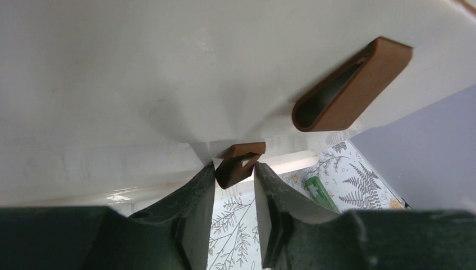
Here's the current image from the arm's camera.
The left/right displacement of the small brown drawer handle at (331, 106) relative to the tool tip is 3 centimeters to the right.
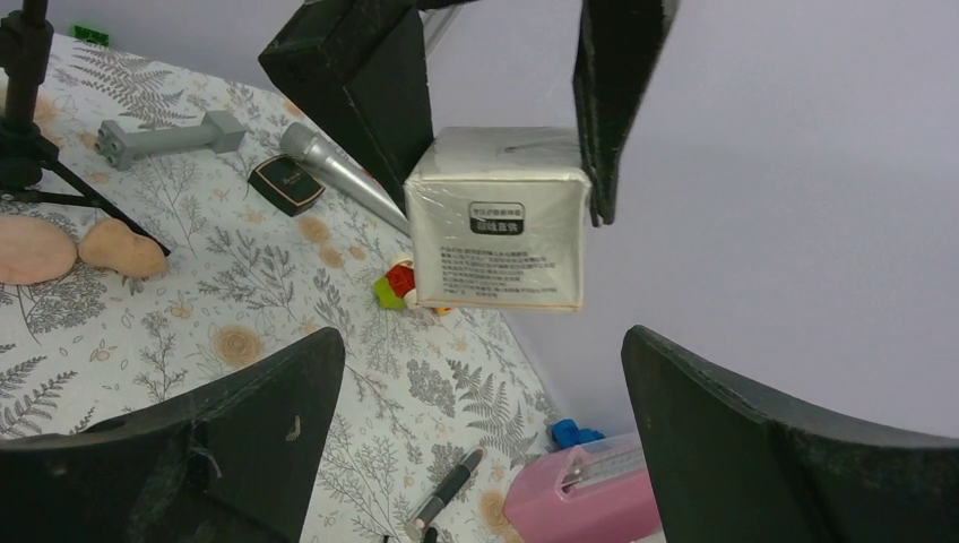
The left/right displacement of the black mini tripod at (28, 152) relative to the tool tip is 31 centimeters to the left.
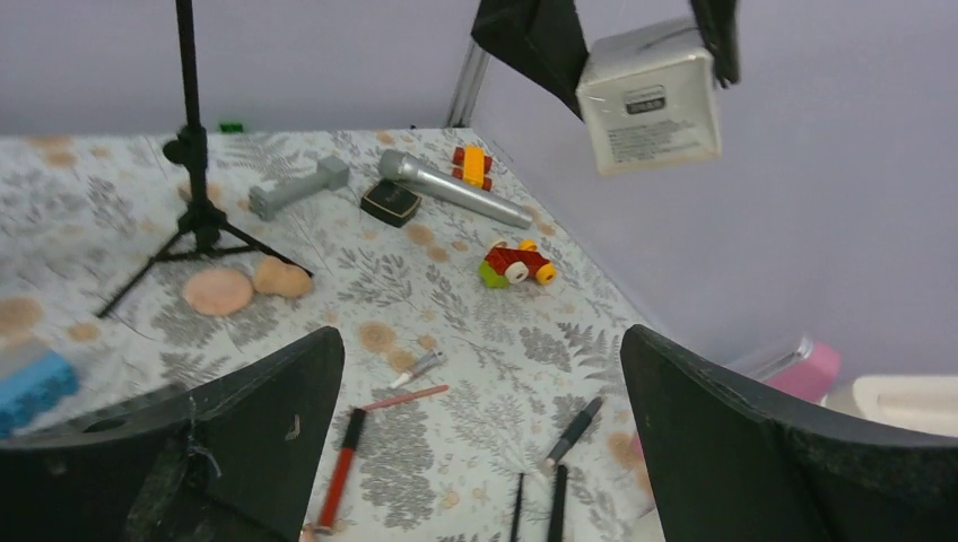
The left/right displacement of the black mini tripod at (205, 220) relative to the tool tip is 26 centimeters to the left.
